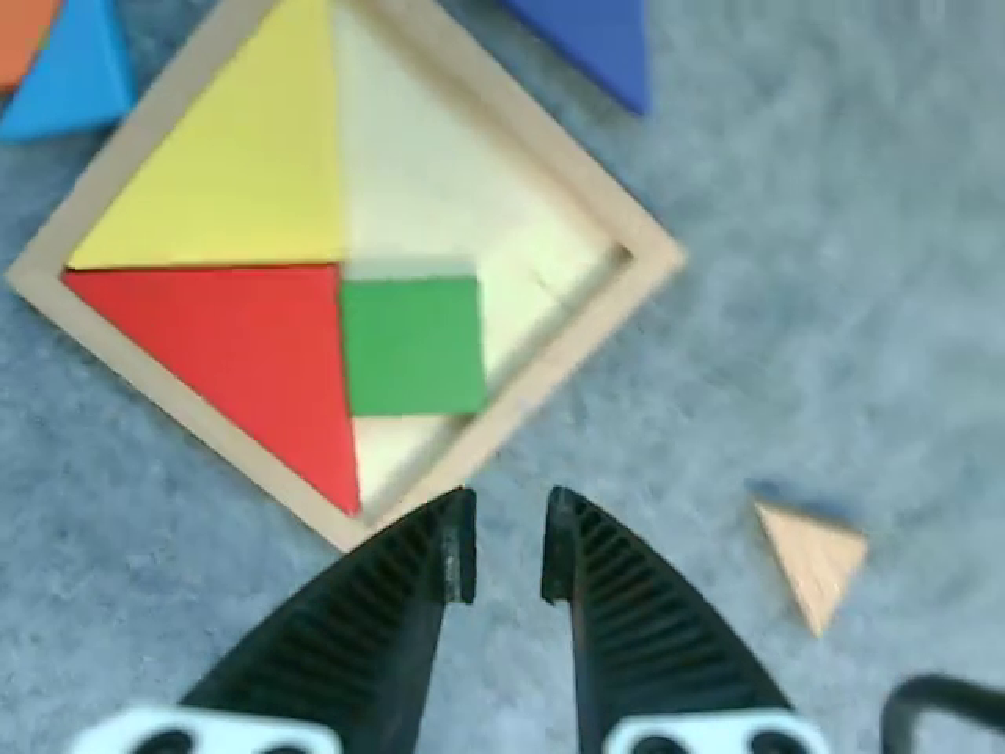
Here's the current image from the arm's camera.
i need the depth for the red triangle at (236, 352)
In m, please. Depth: 0.179 meters.
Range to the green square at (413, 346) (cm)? Depth: 17.8 centimeters.
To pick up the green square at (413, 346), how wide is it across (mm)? 35 millimeters
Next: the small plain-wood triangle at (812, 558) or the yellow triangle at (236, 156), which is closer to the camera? The yellow triangle is closer to the camera.
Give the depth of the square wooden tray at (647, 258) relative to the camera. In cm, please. Close to 17.7 centimeters.
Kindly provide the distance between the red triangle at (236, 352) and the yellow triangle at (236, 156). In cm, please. Estimated: 4.8 centimeters.
